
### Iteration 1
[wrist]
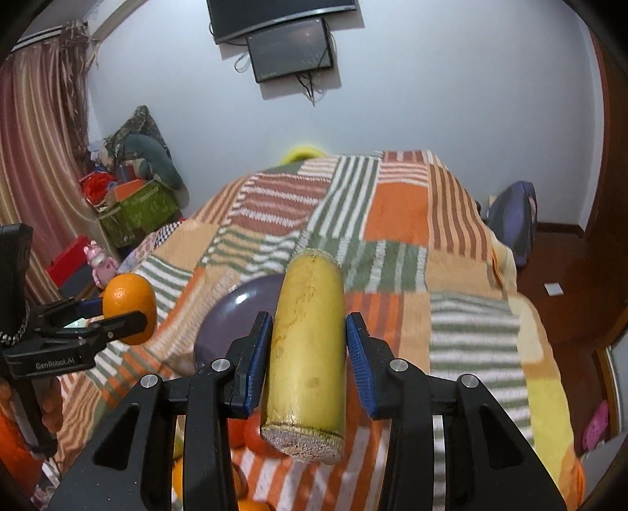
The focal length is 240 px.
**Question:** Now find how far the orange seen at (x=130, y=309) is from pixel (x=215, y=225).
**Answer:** About 0.359 m.

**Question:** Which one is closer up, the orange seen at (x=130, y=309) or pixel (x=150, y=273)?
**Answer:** The orange seen at (x=130, y=309).

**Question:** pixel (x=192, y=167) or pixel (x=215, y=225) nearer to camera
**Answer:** Pixel (x=215, y=225).


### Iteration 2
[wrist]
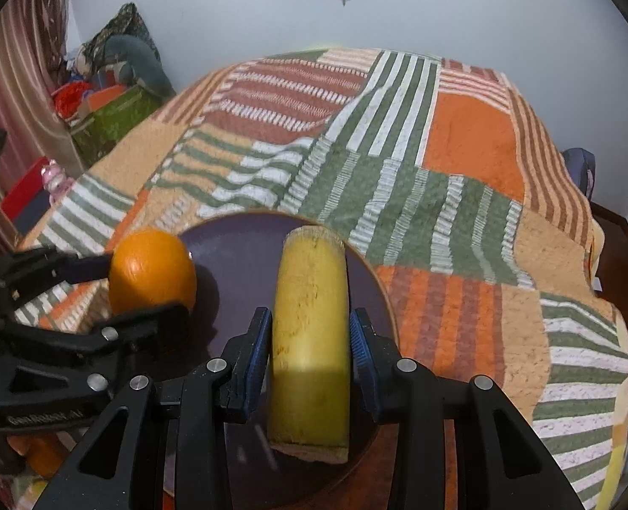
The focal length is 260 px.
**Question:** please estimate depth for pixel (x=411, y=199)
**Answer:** About 0.208 m.

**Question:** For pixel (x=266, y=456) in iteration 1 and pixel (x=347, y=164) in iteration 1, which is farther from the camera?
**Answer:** Pixel (x=347, y=164) in iteration 1.

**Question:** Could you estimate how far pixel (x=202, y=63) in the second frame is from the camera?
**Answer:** About 0.969 m.


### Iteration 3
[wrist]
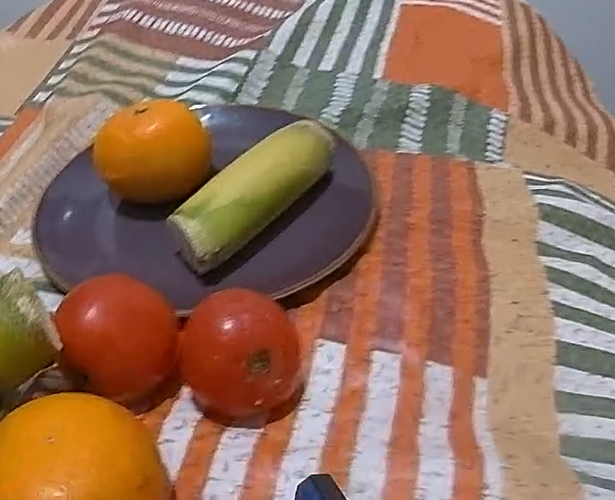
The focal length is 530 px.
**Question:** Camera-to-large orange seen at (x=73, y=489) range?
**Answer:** About 0.120 m.


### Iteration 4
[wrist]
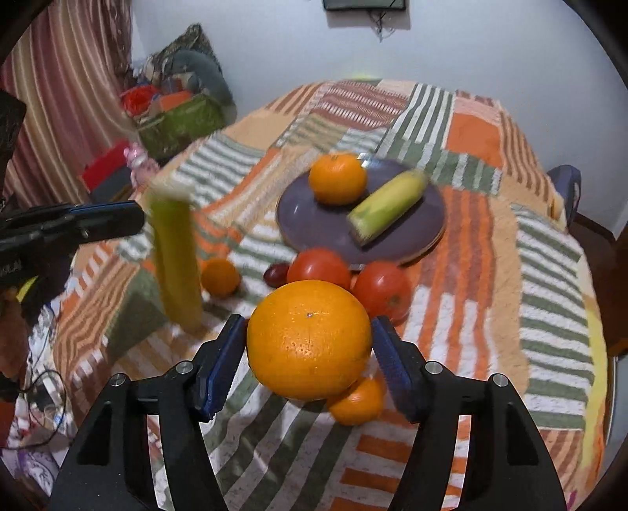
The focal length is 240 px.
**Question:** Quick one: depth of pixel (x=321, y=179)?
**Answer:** About 0.254 m.

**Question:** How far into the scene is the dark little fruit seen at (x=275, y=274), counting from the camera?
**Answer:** About 0.209 m.

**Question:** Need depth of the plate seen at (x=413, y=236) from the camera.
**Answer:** About 0.222 m.

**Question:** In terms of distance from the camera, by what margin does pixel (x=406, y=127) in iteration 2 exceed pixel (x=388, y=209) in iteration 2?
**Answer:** About 0.046 m.

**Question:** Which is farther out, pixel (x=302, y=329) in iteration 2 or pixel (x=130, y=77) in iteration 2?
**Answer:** Pixel (x=130, y=77) in iteration 2.

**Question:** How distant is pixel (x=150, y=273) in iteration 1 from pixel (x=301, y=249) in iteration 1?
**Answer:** About 0.303 m.

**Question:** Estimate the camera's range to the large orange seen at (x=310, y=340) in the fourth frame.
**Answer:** About 0.095 m.

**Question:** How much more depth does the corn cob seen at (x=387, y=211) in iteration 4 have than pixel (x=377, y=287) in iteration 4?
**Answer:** About 0.061 m.

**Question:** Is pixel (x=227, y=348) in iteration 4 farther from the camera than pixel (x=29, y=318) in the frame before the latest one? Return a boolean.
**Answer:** False

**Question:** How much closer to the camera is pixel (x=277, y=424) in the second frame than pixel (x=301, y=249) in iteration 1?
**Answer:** 0.325 m.

